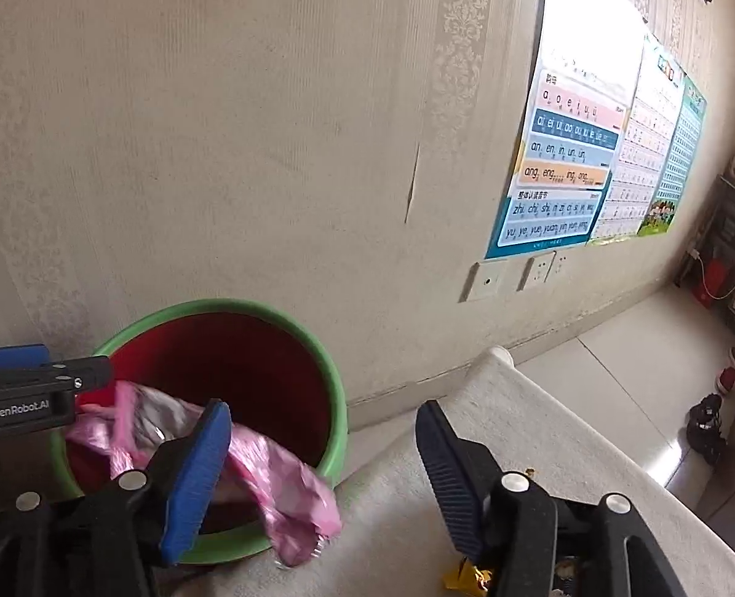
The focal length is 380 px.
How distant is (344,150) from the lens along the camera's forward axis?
1.374 ft

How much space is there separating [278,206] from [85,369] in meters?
0.311

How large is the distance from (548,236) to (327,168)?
0.539 metres

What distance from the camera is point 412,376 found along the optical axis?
0.802 m

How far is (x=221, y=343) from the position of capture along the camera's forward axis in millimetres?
358

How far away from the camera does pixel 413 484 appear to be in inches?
10.36

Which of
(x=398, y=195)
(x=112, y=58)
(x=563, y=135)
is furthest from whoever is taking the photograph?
(x=563, y=135)

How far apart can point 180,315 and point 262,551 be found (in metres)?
0.234

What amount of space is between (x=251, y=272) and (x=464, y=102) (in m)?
0.363

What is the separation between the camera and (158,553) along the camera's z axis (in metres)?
0.052

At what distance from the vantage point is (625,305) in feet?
4.421

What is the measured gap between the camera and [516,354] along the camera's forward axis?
995mm

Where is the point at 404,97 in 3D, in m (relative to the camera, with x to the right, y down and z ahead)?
(0.050, -0.241, 0.409)

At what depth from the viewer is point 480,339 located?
0.851 m

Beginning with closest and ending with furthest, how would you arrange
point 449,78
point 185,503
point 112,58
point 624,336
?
1. point 185,503
2. point 112,58
3. point 449,78
4. point 624,336

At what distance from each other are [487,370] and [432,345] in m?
0.393

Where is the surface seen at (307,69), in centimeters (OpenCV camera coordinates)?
(-5.5, -23.9, 33.9)

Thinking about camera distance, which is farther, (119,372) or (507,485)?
(119,372)

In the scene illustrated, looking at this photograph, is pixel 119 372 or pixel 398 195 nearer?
pixel 119 372

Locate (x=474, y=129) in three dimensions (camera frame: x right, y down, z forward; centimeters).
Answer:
(15.7, -23.9, 48.6)

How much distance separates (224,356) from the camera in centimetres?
36.4

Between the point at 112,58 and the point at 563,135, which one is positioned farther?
the point at 563,135

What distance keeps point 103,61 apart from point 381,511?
45.0cm
